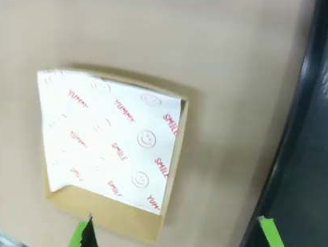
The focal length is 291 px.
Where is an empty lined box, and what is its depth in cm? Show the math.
Position in the image: (113, 151)
Edges: (42, 140), (176, 167)
Apparent span = sqrt((176 - 42)**2 + (167 - 140)**2) = 137 px
Real span ~ 13.3 cm
Depth = focal length * real span / apparent span = 291 * 13.3 / 137 = 28.3 cm
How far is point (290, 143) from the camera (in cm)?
22.0
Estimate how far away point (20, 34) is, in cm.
26.6
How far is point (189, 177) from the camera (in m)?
0.268
